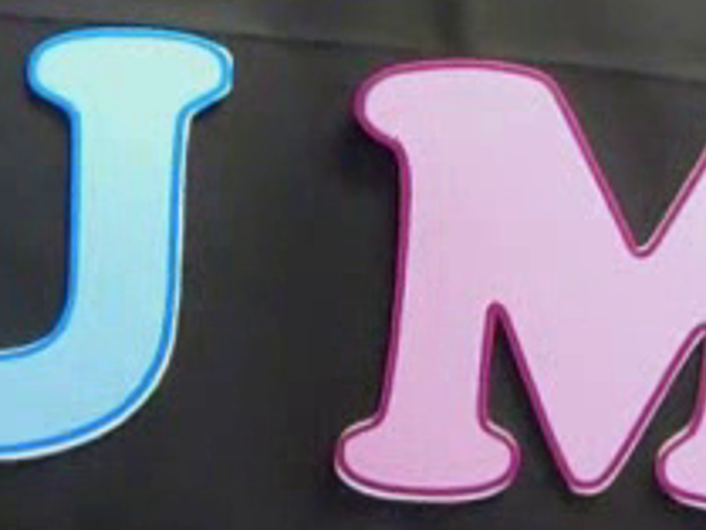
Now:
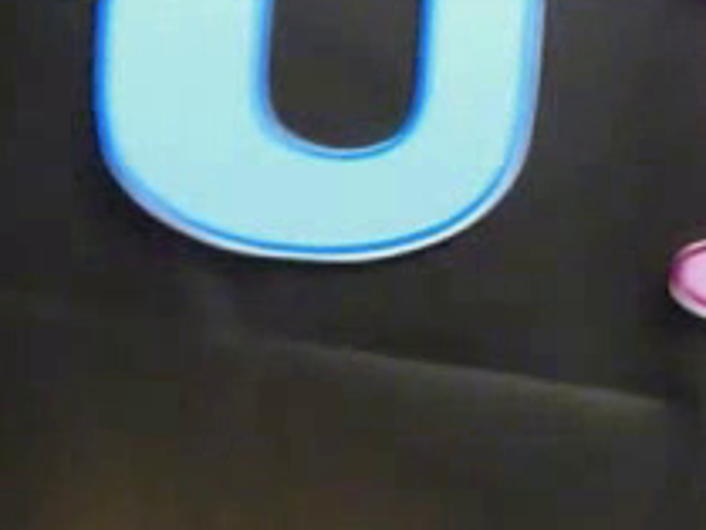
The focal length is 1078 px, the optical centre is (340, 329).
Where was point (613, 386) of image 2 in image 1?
out of view
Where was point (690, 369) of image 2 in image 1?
out of view
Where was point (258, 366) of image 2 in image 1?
out of view
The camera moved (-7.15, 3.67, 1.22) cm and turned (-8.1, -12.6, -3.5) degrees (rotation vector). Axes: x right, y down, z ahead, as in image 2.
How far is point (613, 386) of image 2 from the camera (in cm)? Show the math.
Same point in image 1: out of view, so can't triangulate
Depth ~ 68.9 cm
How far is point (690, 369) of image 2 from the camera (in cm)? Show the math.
Same point in image 1: out of view, so can't triangulate
Depth ~ 67.6 cm
